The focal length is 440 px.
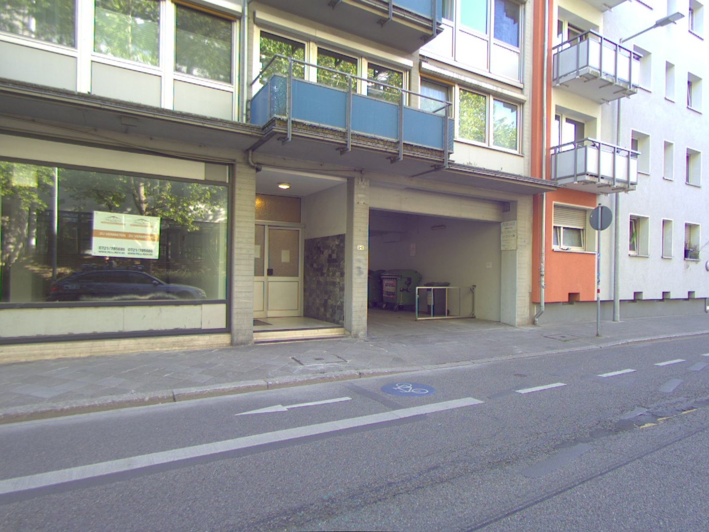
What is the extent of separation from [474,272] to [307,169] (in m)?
6.89

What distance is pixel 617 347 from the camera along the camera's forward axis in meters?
9.21

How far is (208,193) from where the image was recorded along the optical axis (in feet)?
30.5

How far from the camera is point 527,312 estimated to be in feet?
40.7

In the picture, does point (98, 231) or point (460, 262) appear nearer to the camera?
point (98, 231)

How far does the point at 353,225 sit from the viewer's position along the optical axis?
9483 mm

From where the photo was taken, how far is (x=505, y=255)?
12.4 m

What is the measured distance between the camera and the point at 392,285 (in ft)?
50.3

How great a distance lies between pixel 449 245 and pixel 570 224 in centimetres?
385

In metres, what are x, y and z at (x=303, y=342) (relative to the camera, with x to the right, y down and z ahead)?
(-0.99, 1.42, 8.48)

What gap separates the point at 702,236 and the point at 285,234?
1681 centimetres

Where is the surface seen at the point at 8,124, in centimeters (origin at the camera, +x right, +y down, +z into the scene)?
(-514, -202, 646)

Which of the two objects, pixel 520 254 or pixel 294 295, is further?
pixel 520 254

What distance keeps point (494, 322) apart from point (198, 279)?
7.79 metres

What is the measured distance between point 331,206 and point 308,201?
1324 millimetres

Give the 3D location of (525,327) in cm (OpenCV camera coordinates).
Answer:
(447, 155, 1143)

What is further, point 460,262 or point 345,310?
point 460,262

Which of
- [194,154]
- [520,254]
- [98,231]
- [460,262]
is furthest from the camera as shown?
[460,262]

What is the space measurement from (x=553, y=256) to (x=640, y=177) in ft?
17.7

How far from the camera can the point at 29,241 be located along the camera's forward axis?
1096 centimetres

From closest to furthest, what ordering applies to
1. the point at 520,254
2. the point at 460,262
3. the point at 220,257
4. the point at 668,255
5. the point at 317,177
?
the point at 220,257, the point at 317,177, the point at 520,254, the point at 460,262, the point at 668,255

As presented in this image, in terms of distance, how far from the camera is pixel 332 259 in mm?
10150

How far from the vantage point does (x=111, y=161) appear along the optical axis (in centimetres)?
720
